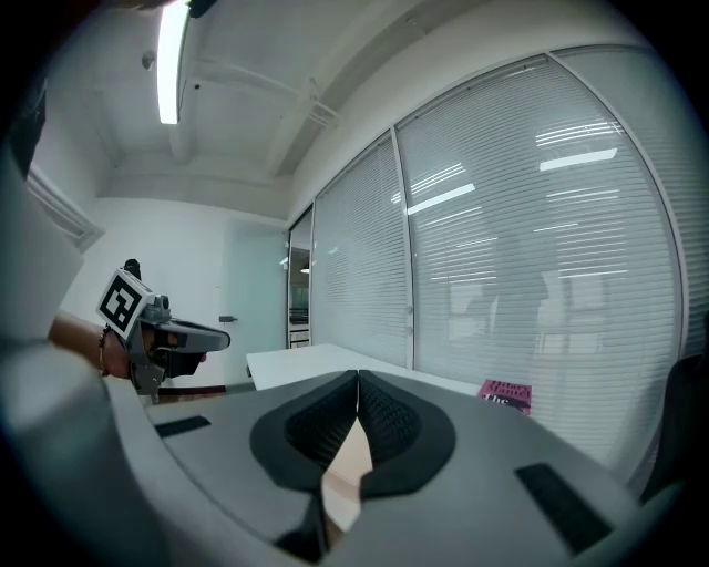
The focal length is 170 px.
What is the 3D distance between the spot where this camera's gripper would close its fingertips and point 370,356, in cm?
91.8

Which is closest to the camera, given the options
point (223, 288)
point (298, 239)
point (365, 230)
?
point (365, 230)

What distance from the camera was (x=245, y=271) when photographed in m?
2.021

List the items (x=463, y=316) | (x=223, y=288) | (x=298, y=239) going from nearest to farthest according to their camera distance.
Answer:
(x=463, y=316)
(x=223, y=288)
(x=298, y=239)

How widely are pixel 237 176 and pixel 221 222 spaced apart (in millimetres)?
920

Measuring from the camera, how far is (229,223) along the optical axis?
197.2cm

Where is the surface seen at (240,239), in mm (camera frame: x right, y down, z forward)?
(-1615, -620, 2039)

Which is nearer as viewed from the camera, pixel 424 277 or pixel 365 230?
pixel 424 277

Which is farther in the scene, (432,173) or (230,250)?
(230,250)

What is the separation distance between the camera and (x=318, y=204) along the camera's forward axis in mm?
1691

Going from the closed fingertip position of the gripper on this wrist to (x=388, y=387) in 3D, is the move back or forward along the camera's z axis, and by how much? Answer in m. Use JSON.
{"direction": "back", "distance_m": 0.028}

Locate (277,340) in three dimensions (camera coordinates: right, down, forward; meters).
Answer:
(-1.099, 0.794, 2.150)

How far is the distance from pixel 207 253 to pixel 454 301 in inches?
104.48

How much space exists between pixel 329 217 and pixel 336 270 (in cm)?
54.5

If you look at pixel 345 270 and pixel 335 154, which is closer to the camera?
pixel 345 270

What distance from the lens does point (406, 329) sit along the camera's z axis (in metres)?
0.777

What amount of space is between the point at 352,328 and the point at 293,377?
525 millimetres

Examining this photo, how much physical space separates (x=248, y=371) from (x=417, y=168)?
140.1 cm

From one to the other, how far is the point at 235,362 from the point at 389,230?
2.333 metres

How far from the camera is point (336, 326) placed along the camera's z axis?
4.052ft

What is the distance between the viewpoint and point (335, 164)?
146.3cm

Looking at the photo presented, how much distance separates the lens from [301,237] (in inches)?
93.58

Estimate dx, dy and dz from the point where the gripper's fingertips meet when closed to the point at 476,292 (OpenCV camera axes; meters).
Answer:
(0.463, -0.019, 0.445)

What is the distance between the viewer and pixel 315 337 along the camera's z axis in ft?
4.846

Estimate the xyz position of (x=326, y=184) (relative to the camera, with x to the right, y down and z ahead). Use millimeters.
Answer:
(-304, -1014, 1542)

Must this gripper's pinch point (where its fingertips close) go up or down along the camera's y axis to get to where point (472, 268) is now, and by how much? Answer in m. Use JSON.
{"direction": "up", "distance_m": 0.113}

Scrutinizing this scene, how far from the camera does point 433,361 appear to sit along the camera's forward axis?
0.653 meters
